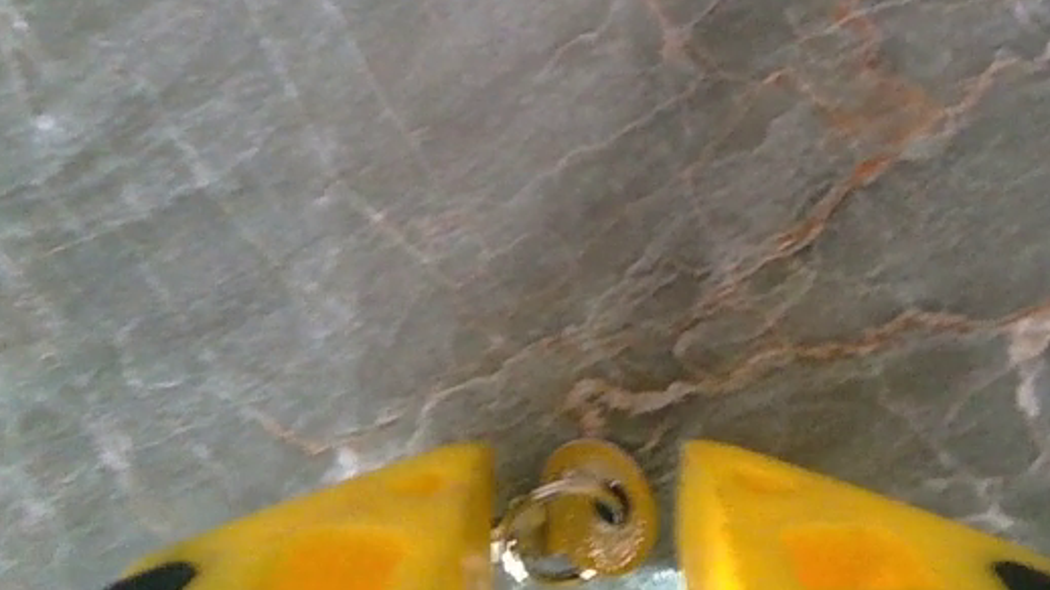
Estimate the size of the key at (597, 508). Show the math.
Actual span ≈ 1.9 cm
Opposite edges: (534, 578), (638, 464)
Apparent span = √((638 − 534)² + (578 − 464)²) = 154 px
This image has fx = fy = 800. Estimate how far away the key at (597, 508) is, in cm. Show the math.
Distance from the camera = focal length × actual span / apparent span = 800 × 1.9 / 154 = 9.9 cm
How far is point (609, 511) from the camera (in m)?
0.092
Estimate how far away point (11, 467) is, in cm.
11.2
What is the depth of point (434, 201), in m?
0.094
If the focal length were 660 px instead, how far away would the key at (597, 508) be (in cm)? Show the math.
Distance from the camera = focal length × actual span / apparent span = 660 × 1.9 / 154 = 8.1 cm
